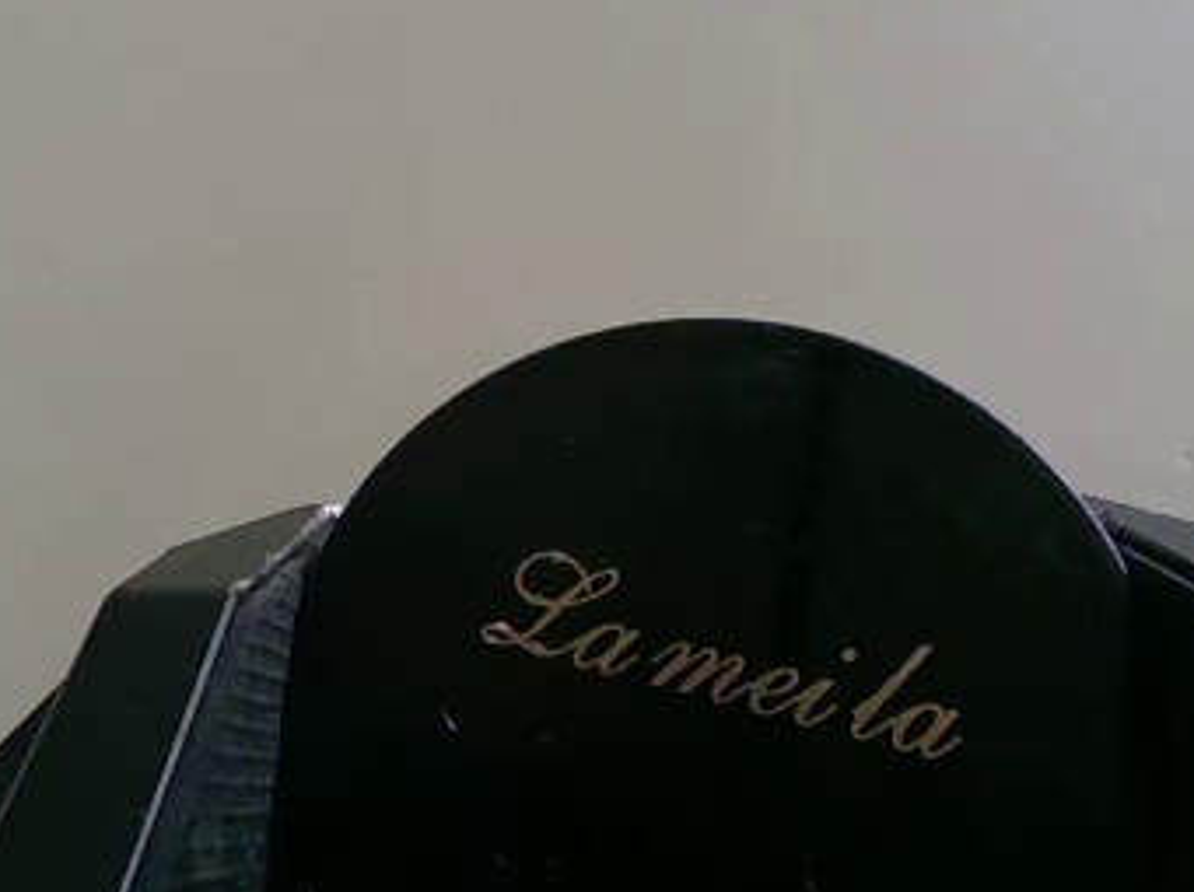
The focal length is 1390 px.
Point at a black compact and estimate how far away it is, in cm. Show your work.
Location: (709, 788)
Endpoints: (288, 743), (1125, 743)
Apparent span = 1125 - 288 = 837 px
Actual span ≈ 4.7 cm
Distance from the camera = focal length * actual span / apparent span = 1390 * 4.7 / 837 = 7.8 cm
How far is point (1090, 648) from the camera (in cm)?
7.8
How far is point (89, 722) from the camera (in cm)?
6.7
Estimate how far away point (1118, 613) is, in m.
0.08
